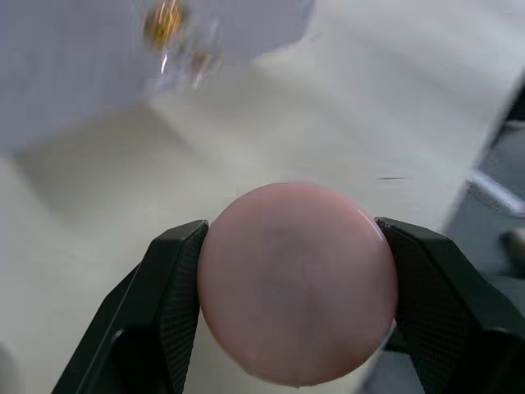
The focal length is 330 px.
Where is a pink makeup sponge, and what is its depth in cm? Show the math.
Pixel: (298, 278)
Opposite edges: (198, 285), (397, 285)
Apparent span = 397 - 198 = 199 px
Real span ≈ 4.8 cm
Depth = focal length * real span / apparent span = 330 * 4.8 / 199 = 8.0 cm
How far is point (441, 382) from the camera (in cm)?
6.3
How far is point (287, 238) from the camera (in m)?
0.080
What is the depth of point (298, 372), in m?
0.069
